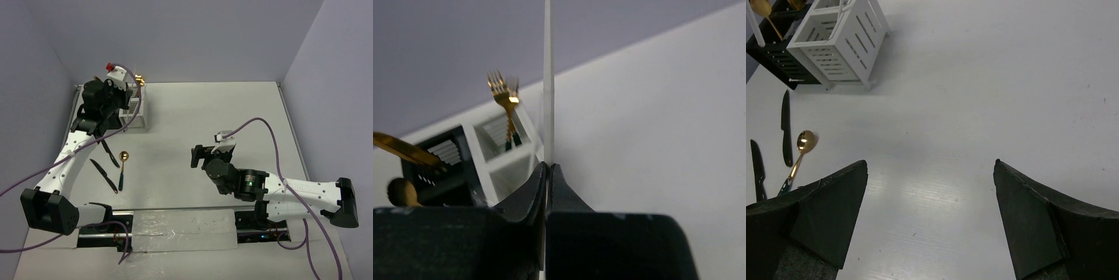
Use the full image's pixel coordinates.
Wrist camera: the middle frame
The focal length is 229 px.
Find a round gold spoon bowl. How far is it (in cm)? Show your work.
Position in the image: (399, 191)
Edges: (387, 192), (416, 192)
Size in pixels = 416 - 387 = 29 px
True size ~ 3.7 cm
Depth = focal length * true size / size in pixels = 229 * 3.7 / 29 = 29.2 cm
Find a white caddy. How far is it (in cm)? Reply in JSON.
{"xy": [510, 166], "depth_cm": 34.8}
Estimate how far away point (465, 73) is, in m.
0.47
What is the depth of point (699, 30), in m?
0.60
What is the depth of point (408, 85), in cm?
43.8
